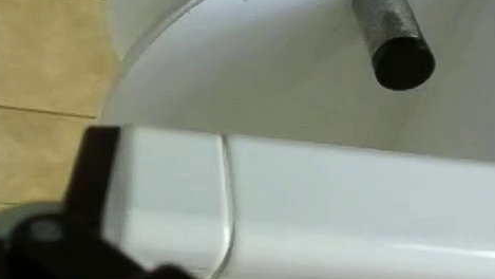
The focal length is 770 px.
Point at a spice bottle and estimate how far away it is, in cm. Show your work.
Pixel: (391, 26)
Endpoints: (366, 43), (419, 25)
Apparent span = √((419 - 366)² + (43 - 25)²) = 56 px
Actual span ≈ 4.2 cm
Distance from the camera = focal length × actual span / apparent span = 770 × 4.2 / 56 = 57.8 cm
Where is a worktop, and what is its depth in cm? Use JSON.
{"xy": [384, 210], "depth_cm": 37.4}
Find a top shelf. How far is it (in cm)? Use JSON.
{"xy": [264, 48], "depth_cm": 68.1}
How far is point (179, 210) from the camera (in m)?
0.350
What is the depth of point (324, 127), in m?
0.750
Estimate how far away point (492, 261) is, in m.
0.362
